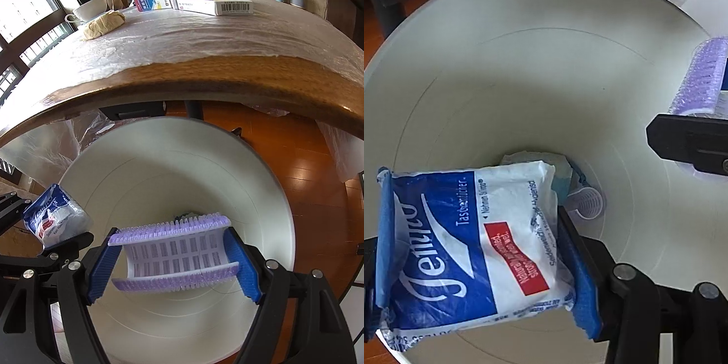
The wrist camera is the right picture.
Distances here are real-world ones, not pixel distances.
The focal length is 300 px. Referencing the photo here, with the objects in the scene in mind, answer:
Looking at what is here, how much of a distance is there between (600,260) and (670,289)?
0.082ft

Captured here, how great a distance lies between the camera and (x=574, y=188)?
34.2cm

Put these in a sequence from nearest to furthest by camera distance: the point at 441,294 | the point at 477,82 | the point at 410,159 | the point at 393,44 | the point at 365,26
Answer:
the point at 441,294, the point at 393,44, the point at 410,159, the point at 477,82, the point at 365,26

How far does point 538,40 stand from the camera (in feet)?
0.671

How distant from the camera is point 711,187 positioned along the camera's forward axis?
0.232 metres

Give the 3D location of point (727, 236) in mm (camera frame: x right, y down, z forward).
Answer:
(147, 47, 208)

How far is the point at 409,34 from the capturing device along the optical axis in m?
0.131

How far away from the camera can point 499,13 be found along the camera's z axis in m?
0.166

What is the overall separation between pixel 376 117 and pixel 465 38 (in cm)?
7.6

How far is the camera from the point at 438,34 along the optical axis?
148 mm

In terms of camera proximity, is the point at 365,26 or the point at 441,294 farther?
the point at 365,26

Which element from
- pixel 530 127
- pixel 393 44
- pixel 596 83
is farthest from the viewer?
pixel 530 127

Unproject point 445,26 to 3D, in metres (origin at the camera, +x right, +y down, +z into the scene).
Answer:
(-0.054, -0.087, 0.147)

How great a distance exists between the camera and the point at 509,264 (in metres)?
0.081

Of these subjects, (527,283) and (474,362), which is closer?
(527,283)

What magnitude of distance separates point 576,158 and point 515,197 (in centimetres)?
25.5

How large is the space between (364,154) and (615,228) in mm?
276

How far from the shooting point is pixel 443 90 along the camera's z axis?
0.605 feet

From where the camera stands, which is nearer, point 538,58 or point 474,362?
point 474,362

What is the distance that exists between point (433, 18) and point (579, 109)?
7.15 inches

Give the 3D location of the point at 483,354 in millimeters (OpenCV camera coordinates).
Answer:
(-29, 97, 147)

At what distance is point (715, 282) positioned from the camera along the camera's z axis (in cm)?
19.6

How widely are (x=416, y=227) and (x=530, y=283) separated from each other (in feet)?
0.119
